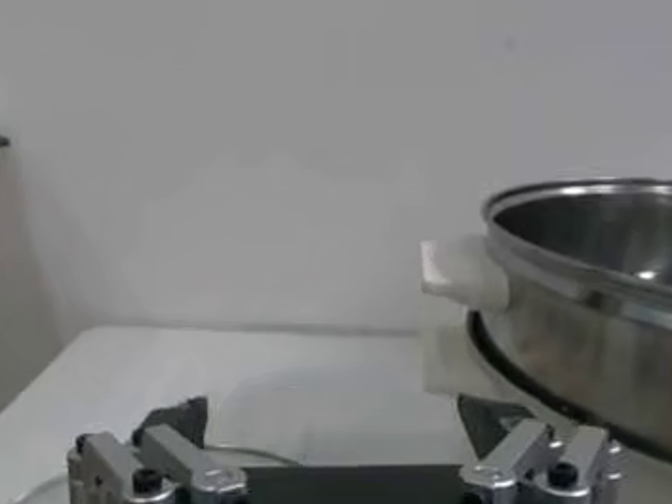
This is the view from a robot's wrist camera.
As for the spot at pixel <640, 337> and the spot at pixel <408, 84>, the farther away is the spot at pixel <408, 84>.
The spot at pixel <438, 459> has a depth from the camera of 19.8 inches.
The depth of the spot at pixel <42, 305> is 29.2 inches.
The distance between the camera and the spot at pixel <533, 116> comes out to 25.8 inches.
The depth of the spot at pixel <42, 204> is 27.7 inches.
The distance from the camera to the spot at pixel <316, 250> is 27.9 inches.
The 3D distance between the spot at pixel <408, 84> and the spot at pixel <42, 204> comes to 17.0 inches.
